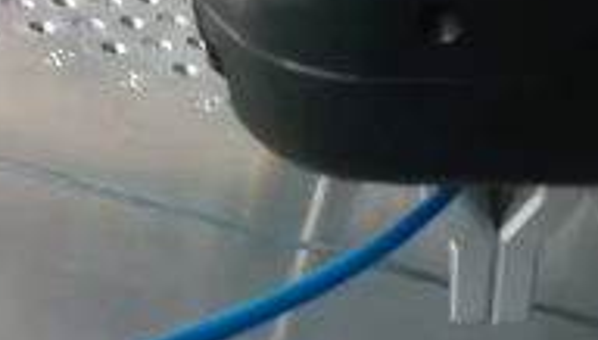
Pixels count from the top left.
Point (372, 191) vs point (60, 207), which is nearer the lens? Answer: Point (60, 207).
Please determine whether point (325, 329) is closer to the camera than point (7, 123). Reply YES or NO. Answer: YES.
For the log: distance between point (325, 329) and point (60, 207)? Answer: 2.5 inches.
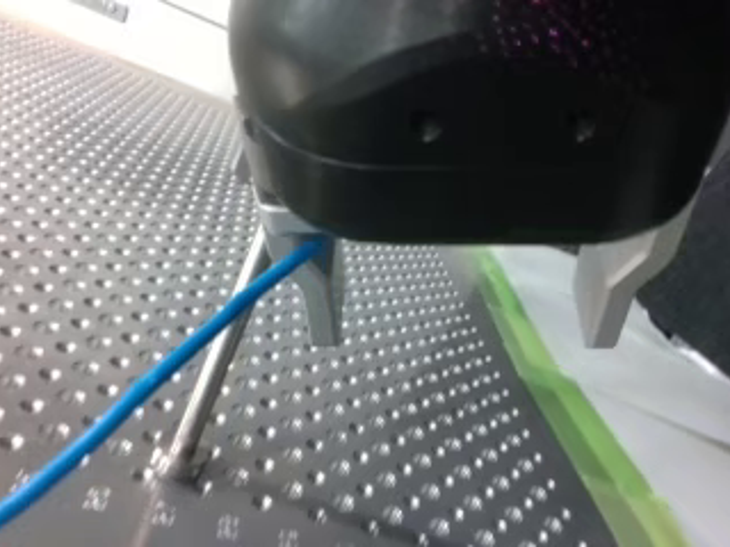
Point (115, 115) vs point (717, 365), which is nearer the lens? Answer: Point (115, 115).
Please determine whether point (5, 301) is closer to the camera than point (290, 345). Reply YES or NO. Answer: YES.
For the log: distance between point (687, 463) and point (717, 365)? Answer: 15.3 inches.
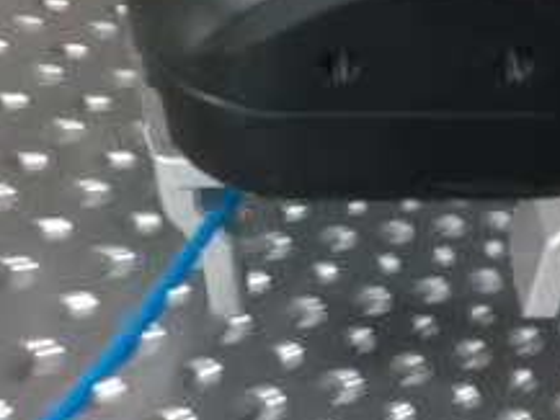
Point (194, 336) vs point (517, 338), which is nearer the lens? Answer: Point (194, 336).
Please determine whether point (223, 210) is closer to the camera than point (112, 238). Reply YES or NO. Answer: YES.
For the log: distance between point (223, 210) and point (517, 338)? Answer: 3.7 inches.
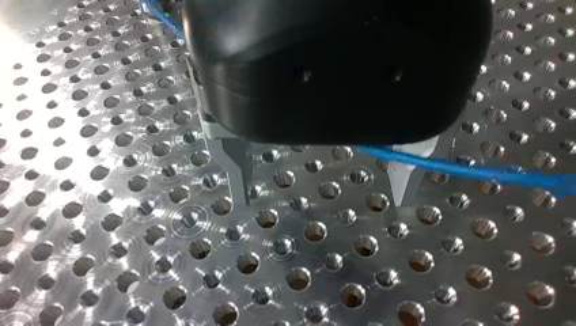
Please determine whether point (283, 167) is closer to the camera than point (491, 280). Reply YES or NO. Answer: NO.
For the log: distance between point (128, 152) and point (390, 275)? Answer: 5.0 inches.
